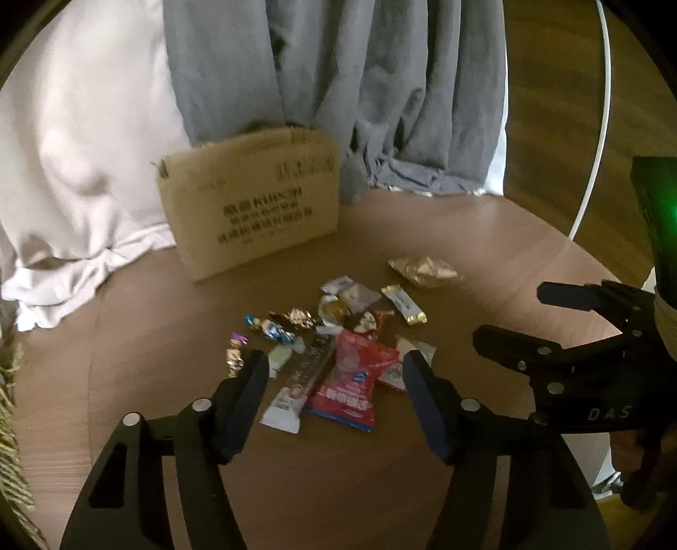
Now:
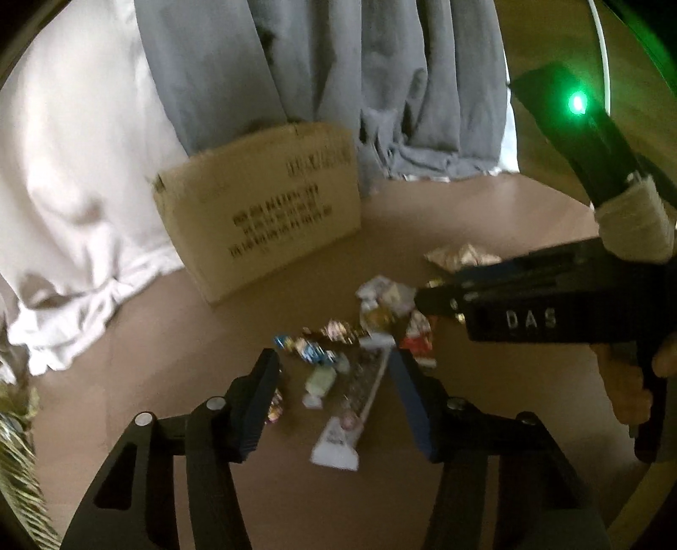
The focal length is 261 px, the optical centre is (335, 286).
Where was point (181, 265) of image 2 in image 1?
[172, 244]
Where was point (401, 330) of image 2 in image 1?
[352, 323]
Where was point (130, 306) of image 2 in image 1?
[121, 275]
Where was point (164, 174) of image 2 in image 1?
[167, 159]
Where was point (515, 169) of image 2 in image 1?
[499, 192]
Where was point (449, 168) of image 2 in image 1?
[433, 184]
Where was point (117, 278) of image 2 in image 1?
[112, 249]
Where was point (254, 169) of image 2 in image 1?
[247, 168]
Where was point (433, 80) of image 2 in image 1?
[429, 99]
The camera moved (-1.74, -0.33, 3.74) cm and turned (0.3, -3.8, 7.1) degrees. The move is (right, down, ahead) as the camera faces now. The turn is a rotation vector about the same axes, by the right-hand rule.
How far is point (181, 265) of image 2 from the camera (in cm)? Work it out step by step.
Match in image 1: (172, 244)
Lens distortion: too large to triangulate
Depth by eye ≈ 36.5 cm
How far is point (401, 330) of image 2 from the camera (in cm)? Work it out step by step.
Match in image 1: (352, 323)
Lens distortion: small
Without the rotation = (352, 323) rotated by (-0.3, 3.8, -7.1) degrees = (374, 321)
Parallax in x = 374 - 401 = -27 px
Pixels from centre = 374 - 335 = 39 px
Depth = (focal length × move right - pixels from centre × move ahead) / parallax = (261 × (-1.74) - 39 × 3.74) / (-27) = (-454.14 - 145.86) / (-27) = -600 / (-27) = 22.2 cm
